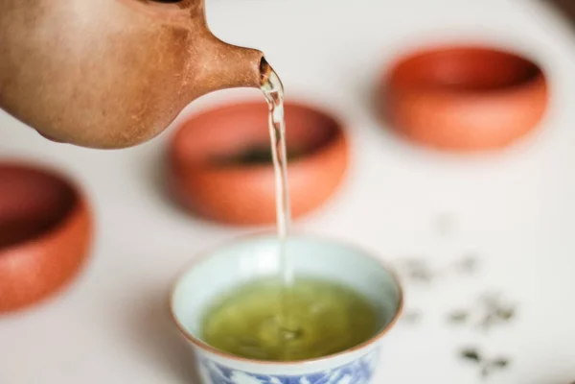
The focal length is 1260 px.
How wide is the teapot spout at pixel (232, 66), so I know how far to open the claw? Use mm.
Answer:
12 mm
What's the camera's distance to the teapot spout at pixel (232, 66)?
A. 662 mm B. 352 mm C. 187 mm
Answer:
B. 352 mm
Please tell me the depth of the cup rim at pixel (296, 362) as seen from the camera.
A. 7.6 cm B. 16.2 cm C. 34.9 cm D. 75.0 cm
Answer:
C. 34.9 cm
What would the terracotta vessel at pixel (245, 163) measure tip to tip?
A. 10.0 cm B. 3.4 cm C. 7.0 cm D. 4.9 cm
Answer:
C. 7.0 cm
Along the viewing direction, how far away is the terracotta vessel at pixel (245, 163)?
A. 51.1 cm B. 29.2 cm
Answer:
A. 51.1 cm
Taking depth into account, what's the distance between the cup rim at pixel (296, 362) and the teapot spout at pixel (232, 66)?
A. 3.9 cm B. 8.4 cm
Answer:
B. 8.4 cm
